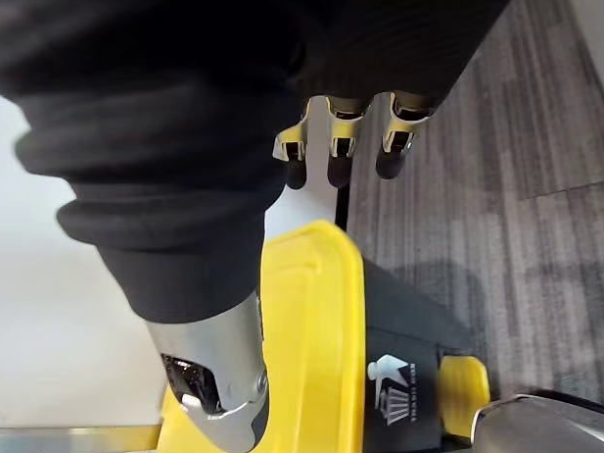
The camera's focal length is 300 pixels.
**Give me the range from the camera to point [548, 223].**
About 51.9 centimeters from the camera.

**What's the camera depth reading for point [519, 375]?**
Somewhere near 45.6 centimeters.

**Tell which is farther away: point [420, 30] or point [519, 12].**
My answer is point [519, 12].

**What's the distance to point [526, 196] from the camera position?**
It's about 56.2 centimeters away.

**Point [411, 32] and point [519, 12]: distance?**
I'd say 94.5 centimeters.

